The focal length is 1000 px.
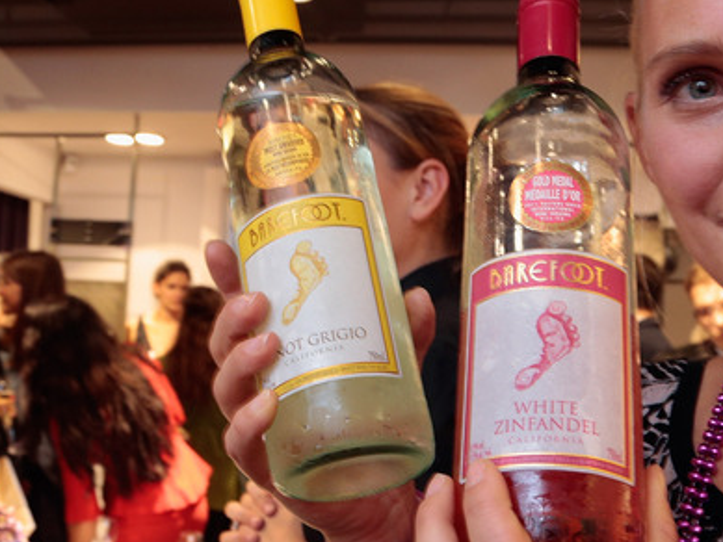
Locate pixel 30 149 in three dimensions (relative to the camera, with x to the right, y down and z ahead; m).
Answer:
(-2.04, -0.75, 6.01)

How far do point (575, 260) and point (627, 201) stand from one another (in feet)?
0.30

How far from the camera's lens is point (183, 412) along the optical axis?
359cm

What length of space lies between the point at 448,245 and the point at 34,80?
4858mm

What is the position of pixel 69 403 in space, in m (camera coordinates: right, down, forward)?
(-0.85, 0.38, 2.86)

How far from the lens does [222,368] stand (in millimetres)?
614

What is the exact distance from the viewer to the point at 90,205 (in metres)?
6.26

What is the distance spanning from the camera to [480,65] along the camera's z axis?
534cm

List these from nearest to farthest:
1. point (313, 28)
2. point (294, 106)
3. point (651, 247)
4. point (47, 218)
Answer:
1. point (294, 106)
2. point (651, 247)
3. point (313, 28)
4. point (47, 218)

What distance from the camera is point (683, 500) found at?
0.79 m

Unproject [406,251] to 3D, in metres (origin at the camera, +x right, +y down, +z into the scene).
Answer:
(0.06, -0.03, 1.46)

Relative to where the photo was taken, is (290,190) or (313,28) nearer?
(290,190)

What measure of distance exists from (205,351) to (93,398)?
86 centimetres

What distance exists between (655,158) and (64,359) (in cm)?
249

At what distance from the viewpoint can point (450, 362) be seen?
4.05 feet

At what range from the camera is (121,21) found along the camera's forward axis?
5294 mm

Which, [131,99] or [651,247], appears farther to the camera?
[131,99]

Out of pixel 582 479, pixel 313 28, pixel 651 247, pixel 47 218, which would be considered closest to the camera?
pixel 582 479

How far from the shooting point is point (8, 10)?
5154 millimetres

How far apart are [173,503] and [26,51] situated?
3.82 meters

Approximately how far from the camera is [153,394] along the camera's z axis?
118 inches

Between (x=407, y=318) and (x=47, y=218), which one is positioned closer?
(x=407, y=318)

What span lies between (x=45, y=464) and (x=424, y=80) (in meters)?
3.24
